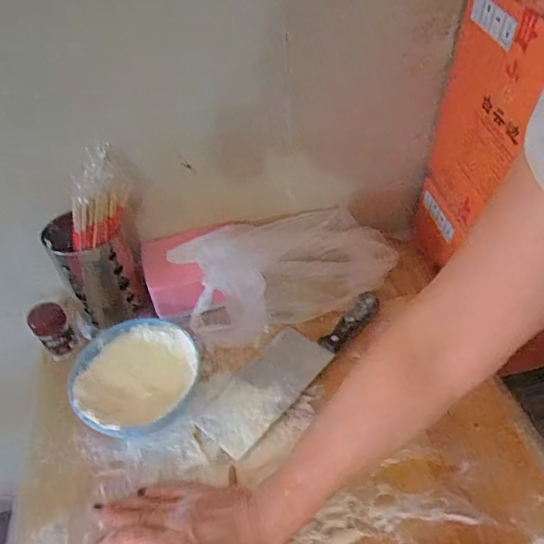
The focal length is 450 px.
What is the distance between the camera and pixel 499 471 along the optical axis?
48.2 cm

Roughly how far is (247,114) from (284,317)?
0.272m

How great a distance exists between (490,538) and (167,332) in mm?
408

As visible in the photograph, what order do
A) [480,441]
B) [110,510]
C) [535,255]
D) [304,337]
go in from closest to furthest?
1. [535,255]
2. [110,510]
3. [480,441]
4. [304,337]

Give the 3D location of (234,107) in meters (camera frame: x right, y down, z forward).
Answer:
(-0.045, -0.195, 0.531)

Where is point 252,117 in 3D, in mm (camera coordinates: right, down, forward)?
(-24, -193, 558)

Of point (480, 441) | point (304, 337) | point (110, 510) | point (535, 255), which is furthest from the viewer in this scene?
point (304, 337)

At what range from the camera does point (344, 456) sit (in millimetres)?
377

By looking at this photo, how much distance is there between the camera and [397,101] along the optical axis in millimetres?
637

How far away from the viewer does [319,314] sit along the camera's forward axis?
0.630 m

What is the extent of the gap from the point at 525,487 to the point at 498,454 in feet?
0.124

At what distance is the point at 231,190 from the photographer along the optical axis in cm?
70.7

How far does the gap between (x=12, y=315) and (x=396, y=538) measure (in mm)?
671

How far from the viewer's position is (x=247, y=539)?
1.298 feet

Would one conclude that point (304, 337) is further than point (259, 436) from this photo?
Yes

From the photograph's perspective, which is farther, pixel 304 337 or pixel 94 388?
pixel 304 337

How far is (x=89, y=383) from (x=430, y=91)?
0.606 metres

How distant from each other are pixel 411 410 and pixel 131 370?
0.346m

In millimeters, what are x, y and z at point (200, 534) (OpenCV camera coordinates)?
(-66, 240, 410)

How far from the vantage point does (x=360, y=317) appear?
616 mm

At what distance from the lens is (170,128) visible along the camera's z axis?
55.4 centimetres

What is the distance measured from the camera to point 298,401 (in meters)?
0.551

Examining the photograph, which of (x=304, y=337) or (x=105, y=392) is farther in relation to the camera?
(x=304, y=337)
